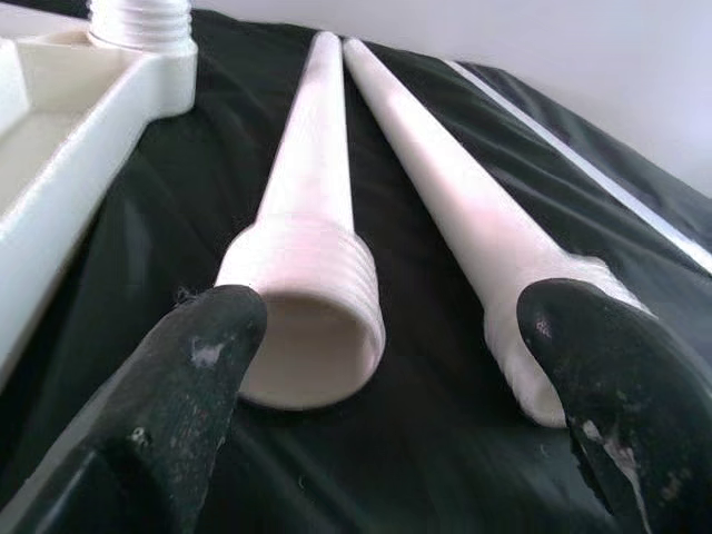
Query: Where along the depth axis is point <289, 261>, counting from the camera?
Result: 11.4 centimeters
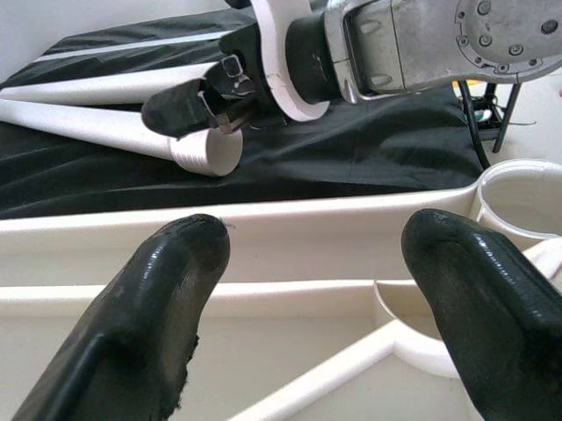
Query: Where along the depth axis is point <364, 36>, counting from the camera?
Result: 17.1 centimeters
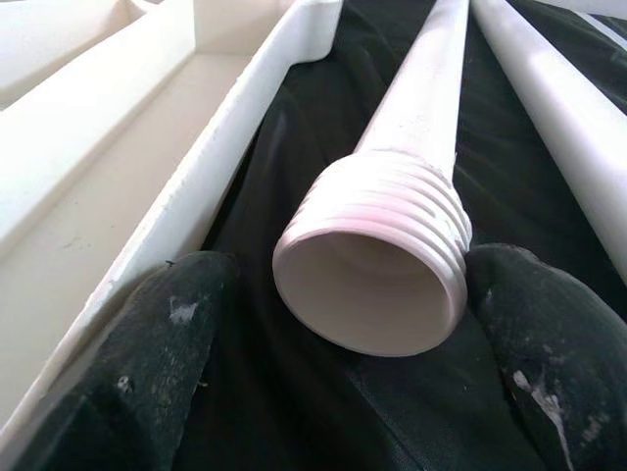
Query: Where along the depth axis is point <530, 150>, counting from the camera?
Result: 19.8 centimeters
